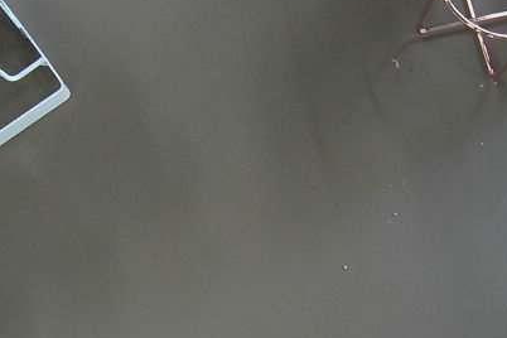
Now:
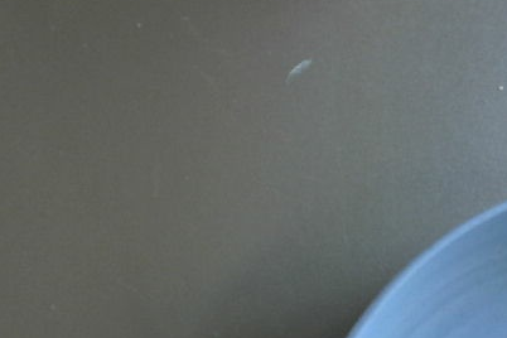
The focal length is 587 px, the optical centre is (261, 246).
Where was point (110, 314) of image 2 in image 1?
out of view
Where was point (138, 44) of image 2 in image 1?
out of view
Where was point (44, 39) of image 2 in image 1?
[475, 191]
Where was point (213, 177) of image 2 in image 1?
out of view
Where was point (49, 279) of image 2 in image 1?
[502, 293]
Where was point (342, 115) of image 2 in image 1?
out of view
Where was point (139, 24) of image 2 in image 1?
out of view
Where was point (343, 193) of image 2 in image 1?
out of view
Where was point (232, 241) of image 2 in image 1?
out of view
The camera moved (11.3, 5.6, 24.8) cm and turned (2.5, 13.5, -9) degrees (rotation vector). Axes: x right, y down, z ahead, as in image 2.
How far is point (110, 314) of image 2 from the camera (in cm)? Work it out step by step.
Match in image 1: out of view, so can't triangulate
Depth ≈ 16.1 cm
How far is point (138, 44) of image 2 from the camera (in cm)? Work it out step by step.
Match in image 1: out of view, so can't triangulate
Depth ≈ 17.6 cm
